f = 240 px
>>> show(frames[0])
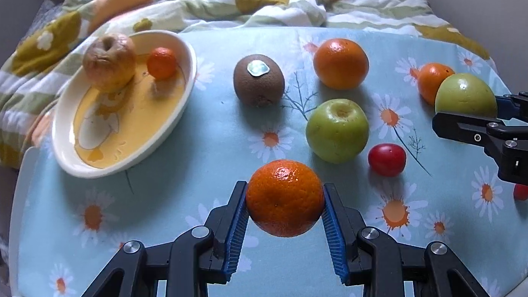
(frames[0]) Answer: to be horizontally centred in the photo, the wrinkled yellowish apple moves right.
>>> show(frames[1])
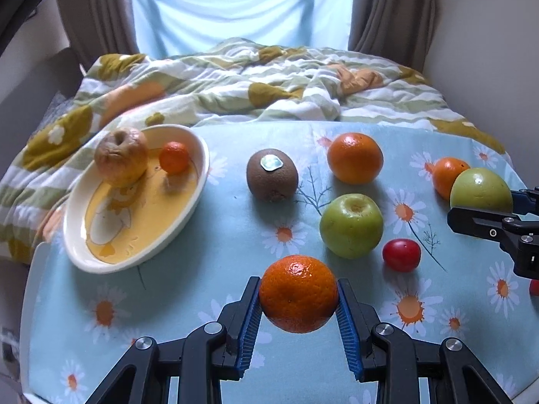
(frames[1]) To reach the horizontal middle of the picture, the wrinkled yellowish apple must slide right.
